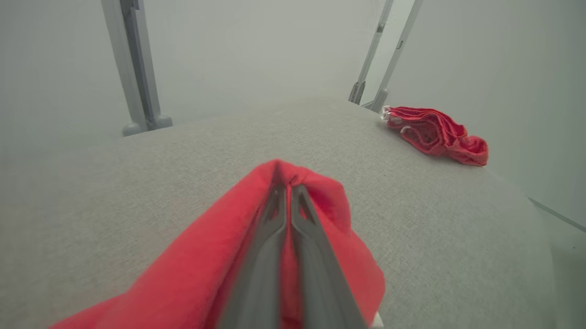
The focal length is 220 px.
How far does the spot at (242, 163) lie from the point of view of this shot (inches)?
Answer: Depth: 10.0 inches.
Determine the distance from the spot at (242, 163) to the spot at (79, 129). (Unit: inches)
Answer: Looks like 16.9 inches.
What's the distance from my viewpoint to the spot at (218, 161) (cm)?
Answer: Roughly 25.2 centimetres from the viewpoint.
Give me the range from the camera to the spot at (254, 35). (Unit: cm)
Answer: Looks like 61.5 centimetres.
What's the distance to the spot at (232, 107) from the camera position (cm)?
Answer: It's about 69.9 centimetres away.
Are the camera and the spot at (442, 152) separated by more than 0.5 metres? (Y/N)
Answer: N.
